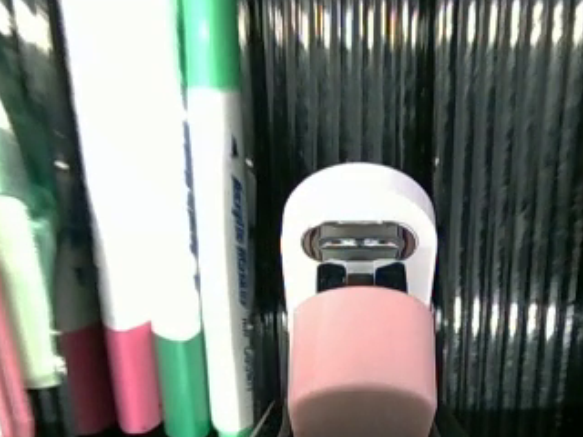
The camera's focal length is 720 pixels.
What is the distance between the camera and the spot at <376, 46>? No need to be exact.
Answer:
7 in
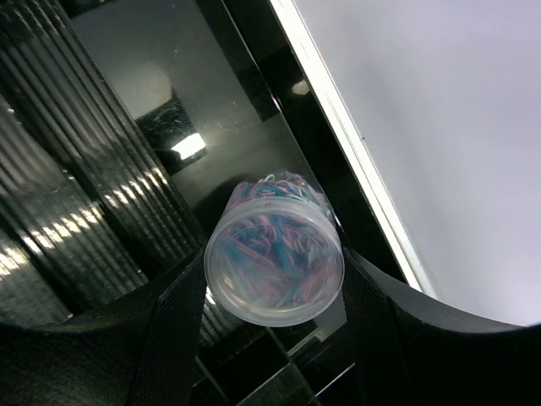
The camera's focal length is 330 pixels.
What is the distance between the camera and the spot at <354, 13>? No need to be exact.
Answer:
8 in
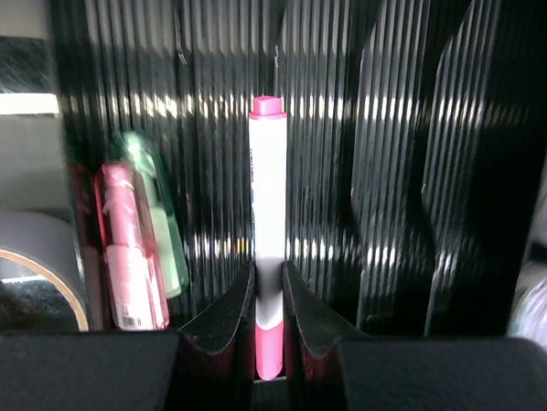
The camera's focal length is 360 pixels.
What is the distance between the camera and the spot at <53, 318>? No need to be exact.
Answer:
7 in
